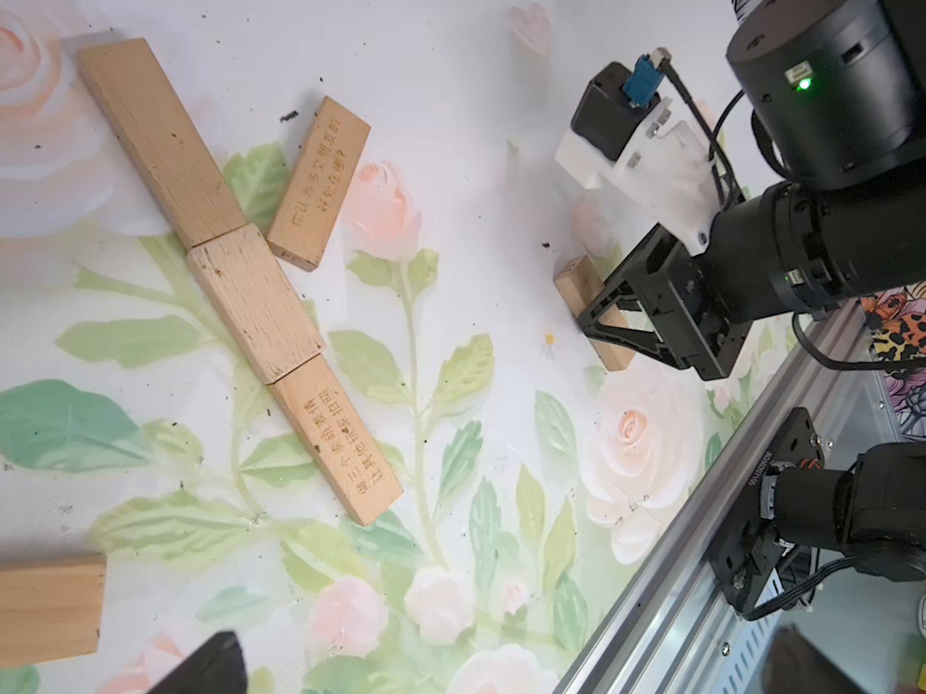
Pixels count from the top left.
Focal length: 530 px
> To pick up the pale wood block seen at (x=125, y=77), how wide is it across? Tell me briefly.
Around 26 millimeters, I'd say.
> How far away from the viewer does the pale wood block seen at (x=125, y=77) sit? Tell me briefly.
The camera is 204 millimeters from the pale wood block seen at (x=125, y=77).
